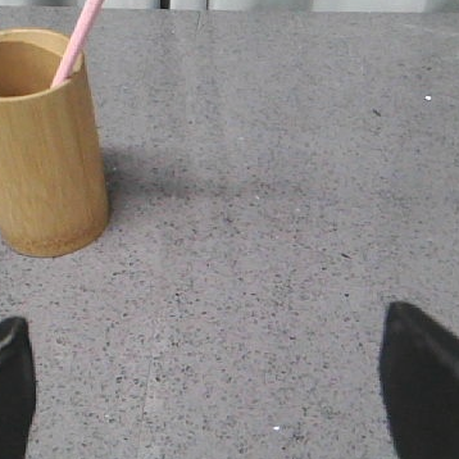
Compute the distance along the gripper's forward axis from the finger tips to the bamboo holder near (x=31, y=133).
Answer: Looks like 0.241 m.
I need to line up with the bamboo holder near (x=31, y=133). How far sideways?
Answer: 0.100 m to the left.
